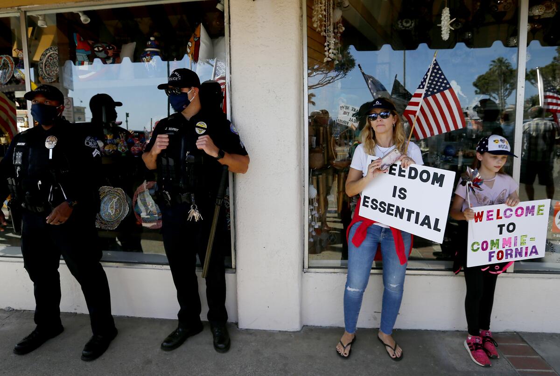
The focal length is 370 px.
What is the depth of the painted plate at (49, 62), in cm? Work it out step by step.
Endpoints: (49, 46), (49, 82)
Actual span: about 39.4 cm
Span in the image = 82 - 46 = 36 px
Depth = focal length * actual span / span in the image = 370 * 39.4 / 36 = 404.9 cm
